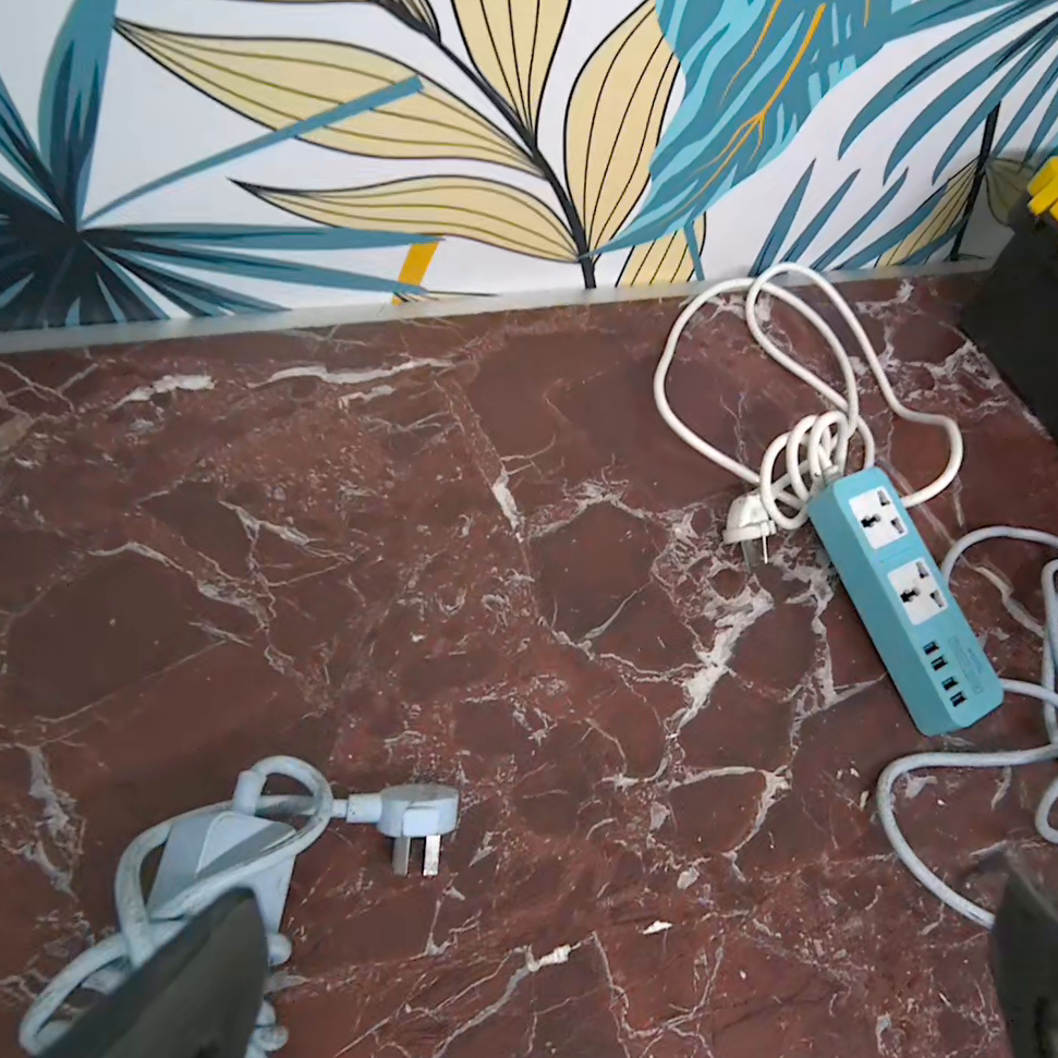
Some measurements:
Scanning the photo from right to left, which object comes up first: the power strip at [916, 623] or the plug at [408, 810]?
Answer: The power strip
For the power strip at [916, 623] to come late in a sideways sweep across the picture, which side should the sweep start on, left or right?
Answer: Left
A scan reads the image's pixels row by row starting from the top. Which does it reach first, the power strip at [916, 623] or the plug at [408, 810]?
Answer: The power strip
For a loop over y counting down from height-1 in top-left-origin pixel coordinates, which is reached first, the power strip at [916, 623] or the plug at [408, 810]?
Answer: The plug
